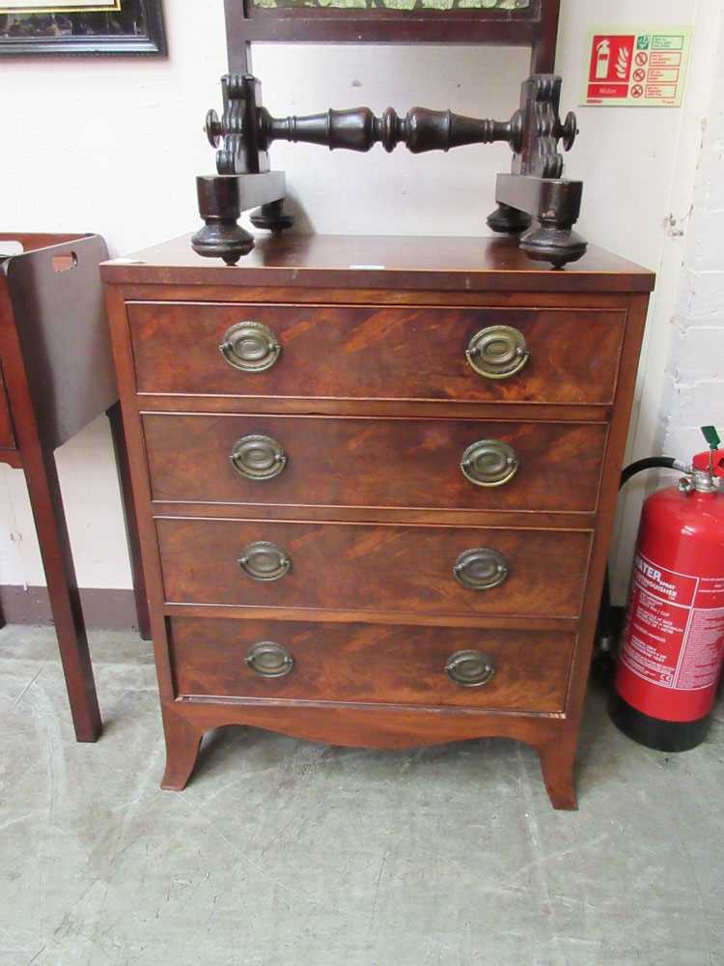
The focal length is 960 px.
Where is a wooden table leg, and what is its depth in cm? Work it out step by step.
Position in the image: (64, 592)
Endpoints: (38, 447), (90, 740)
Apparent size = sqrt((90 - 38)^2 + (740 - 447)^2) = 298 px
Real size: about 46.9 cm
Distance from the camera = focal length * real size / apparent size = 960 * 46.9 / 298 = 151.1 cm
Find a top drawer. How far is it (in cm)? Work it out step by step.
Position in the image: (378, 353)
Endpoints: (135, 345), (618, 356)
Apparent size = sqrt((618 - 135)^2 + (356 - 345)^2) = 483 px
Real size: about 61.2 cm
Distance from the camera = focal length * real size / apparent size = 960 * 61.2 / 483 = 121.6 cm
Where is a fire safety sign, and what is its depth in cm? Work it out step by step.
Position in the image: (637, 68)
Endpoints: (586, 77), (688, 58)
Apparent size = sqrt((688 - 586)^2 + (77 - 58)^2) = 104 px
Real size: about 16.2 cm
Distance from the camera = focal length * real size / apparent size = 960 * 16.2 / 104 = 149.5 cm
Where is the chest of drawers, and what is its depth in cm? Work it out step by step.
Position in the image: (375, 484)
Endpoints: (341, 241), (410, 743)
Apparent size = sqrt((410 - 341)^2 + (743 - 241)^2) = 507 px
Real size: about 68.0 cm
Distance from the camera = focal length * real size / apparent size = 960 * 68.0 / 507 = 128.8 cm
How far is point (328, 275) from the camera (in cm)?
117.0
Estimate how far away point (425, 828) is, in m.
1.442
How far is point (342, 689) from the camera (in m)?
1.421
